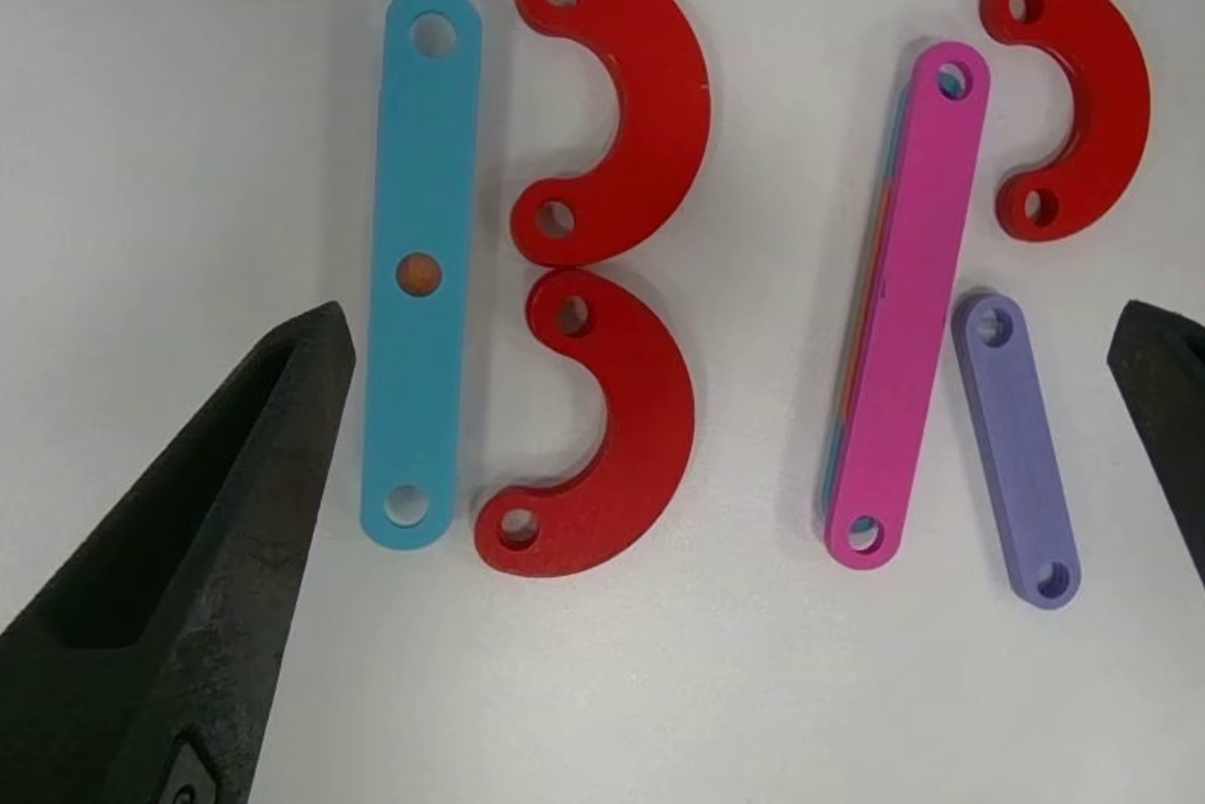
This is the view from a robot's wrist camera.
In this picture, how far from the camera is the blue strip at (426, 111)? 20.6 cm.
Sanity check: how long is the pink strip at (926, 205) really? 13.1 cm.
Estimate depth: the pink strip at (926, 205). 23.9 cm.
